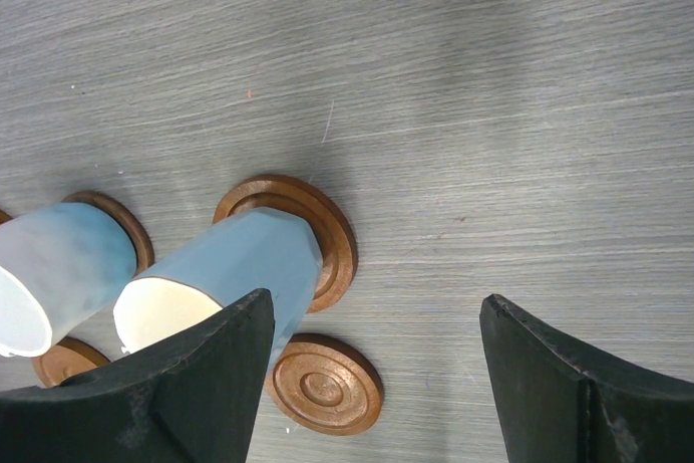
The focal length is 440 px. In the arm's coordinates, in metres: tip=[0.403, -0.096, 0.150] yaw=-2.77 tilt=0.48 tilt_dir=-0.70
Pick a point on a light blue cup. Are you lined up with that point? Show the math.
Light blue cup: at (51, 263)
Where the gripper would land: (432, 180)
Error right in the image ≈ -0.242 m
Error up in the image ≈ -0.055 m
Image right, in the arm's axes = (cos(yaw), sin(yaw)) = (cos(-2.77), sin(-2.77)) = (-0.932, -0.363)
Image up, in the arm's axes = (-sin(yaw), cos(yaw)) = (0.363, -0.932)
Move = error right × image right + error up × image up = -0.242 × (-0.932, -0.363) + (-0.055) × (0.363, -0.932) = (0.206, 0.139) m
Target = tip + move = (0.403, -0.096) + (0.206, 0.139) = (0.609, 0.043) m
Distance to move = √(0.206² + 0.139²) = 0.249 m
Lined up (within 0.02 m)? 0.249 ≥ 0.02, so no
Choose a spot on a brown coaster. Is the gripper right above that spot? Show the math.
Brown coaster: at (323, 382)
Where the gripper would land: (432, 180)
Error right in the image ≈ -0.087 m
Error up in the image ≈ -0.189 m
Image right, in the arm's axes = (cos(yaw), sin(yaw)) = (cos(-2.77), sin(-2.77)) = (-0.932, -0.363)
Image up, in the arm's axes = (-sin(yaw), cos(yaw)) = (0.363, -0.932)
Move = error right × image right + error up × image up = -0.087 × (-0.932, -0.363) + (-0.189) × (0.363, -0.932) = (0.012, 0.208) m
Target = tip + move = (0.403, -0.096) + (0.012, 0.208) = (0.415, 0.112) m
Distance to move = √(0.012² + 0.208²) = 0.208 m
Lined up (within 0.02 m)? 0.208 ≥ 0.02, so no
